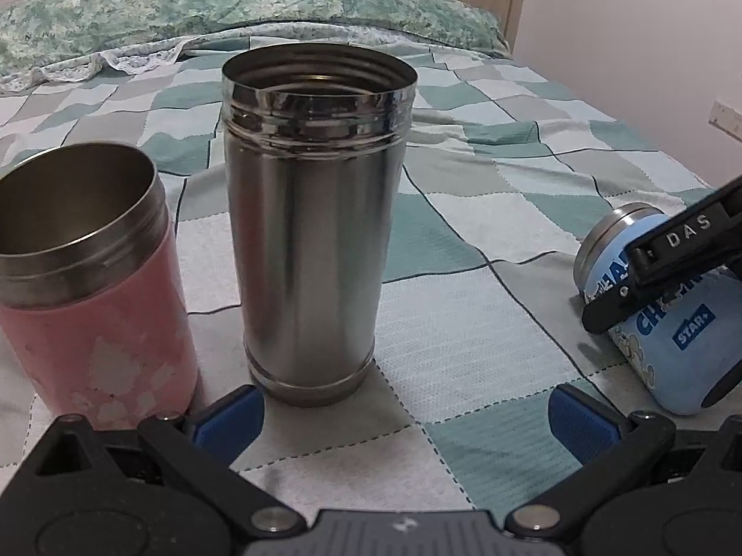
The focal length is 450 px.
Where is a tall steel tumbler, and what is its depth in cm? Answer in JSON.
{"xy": [313, 221], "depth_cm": 13.9}
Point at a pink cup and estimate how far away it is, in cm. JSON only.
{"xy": [83, 279], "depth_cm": 10.5}
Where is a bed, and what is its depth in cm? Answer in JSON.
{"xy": [470, 261], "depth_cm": 30.4}
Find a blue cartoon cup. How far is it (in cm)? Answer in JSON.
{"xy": [685, 335], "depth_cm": 18.4}
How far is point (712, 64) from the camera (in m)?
1.203
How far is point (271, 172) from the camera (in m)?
0.125
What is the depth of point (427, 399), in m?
0.210
